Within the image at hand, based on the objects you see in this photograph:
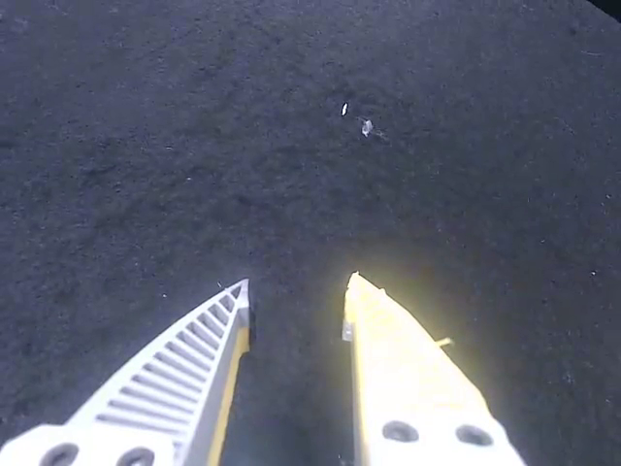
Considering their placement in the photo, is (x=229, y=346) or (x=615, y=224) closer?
(x=229, y=346)

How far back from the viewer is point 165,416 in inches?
3.22

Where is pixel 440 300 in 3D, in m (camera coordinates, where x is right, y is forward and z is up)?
(0.063, 0.198, -0.033)

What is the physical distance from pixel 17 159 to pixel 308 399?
16.2 cm

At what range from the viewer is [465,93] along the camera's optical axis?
0.867 feet

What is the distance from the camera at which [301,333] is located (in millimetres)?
181

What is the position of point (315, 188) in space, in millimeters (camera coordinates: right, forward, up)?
(8, 214, 19)

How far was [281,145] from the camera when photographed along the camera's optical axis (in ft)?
0.730

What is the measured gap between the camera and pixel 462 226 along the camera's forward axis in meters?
0.219

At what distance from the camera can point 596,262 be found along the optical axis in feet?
0.737

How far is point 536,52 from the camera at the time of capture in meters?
0.298

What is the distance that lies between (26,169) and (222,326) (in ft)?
0.463

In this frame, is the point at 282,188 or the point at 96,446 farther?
the point at 282,188

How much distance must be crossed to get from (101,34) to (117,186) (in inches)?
3.80

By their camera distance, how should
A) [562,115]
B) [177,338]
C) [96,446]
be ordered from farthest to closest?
[562,115] > [177,338] > [96,446]

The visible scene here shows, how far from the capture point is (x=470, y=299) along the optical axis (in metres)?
0.201

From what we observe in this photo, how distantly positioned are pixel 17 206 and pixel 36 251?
24 millimetres

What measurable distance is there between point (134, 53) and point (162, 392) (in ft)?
0.659

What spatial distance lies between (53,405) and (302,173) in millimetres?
139

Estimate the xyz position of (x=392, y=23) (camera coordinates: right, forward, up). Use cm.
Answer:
(5.9, 28.2, 12.9)

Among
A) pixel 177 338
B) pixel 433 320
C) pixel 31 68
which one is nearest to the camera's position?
pixel 177 338

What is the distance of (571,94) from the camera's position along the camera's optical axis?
0.929 feet

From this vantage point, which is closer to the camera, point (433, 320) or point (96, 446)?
point (96, 446)
